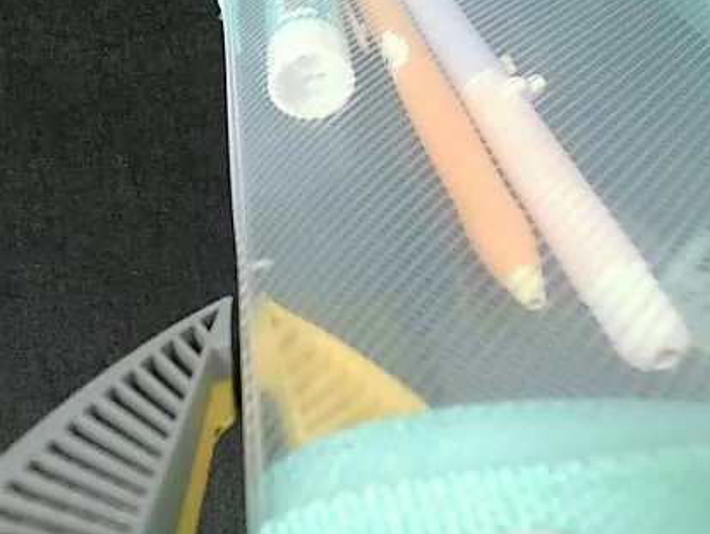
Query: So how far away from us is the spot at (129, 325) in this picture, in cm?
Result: About 23.2 cm.
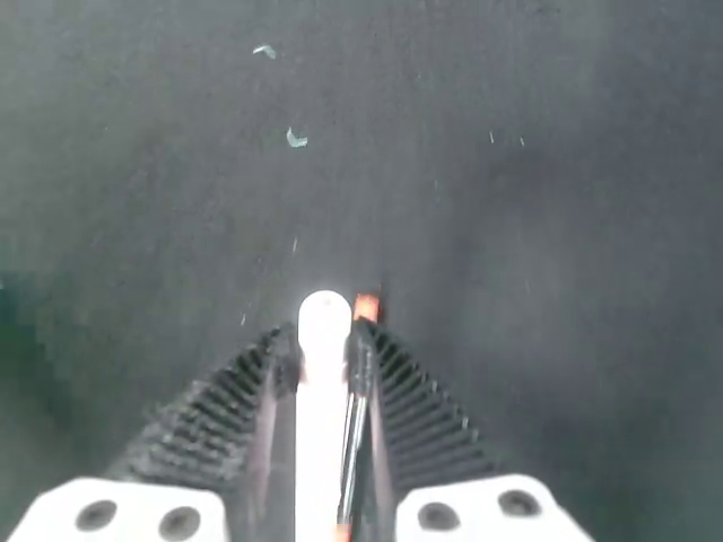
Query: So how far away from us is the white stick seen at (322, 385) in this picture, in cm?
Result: About 13.1 cm.
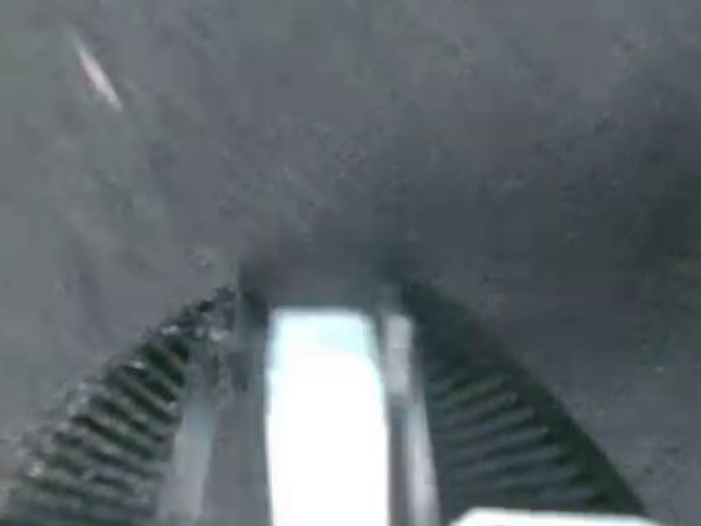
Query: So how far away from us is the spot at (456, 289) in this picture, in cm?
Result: About 13.0 cm.
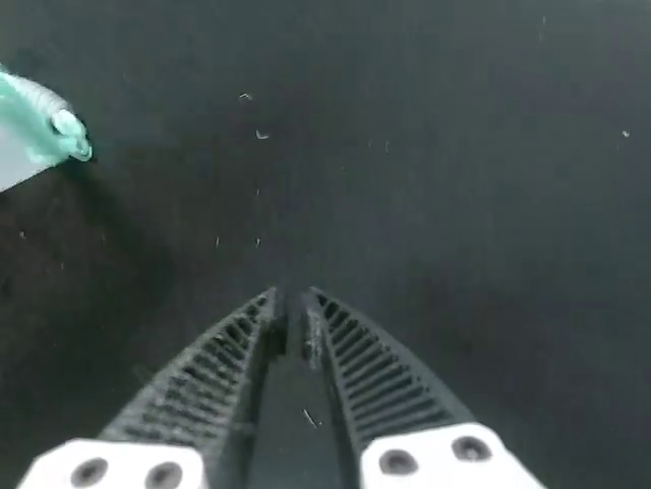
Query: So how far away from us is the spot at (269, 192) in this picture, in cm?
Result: About 26.8 cm.
